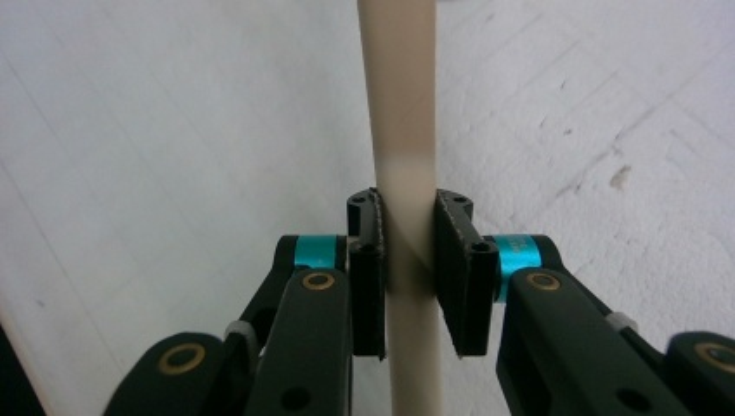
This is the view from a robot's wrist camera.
the handle at (401, 104) depth estimate: 8.3 centimetres
depth order the spot at (380, 316) vs the spot at (47, 186) - farther: the spot at (47, 186)
which farther the spot at (683, 257) vs the spot at (418, 191): the spot at (683, 257)
sensor-to-spot at (32, 318) distance: 13.9 centimetres
depth of the spot at (515, 326): 6.7 centimetres
the spot at (455, 167) depth: 14.2 centimetres
the handle at (401, 104) to the spot at (683, 257) straight line: 11.8 centimetres
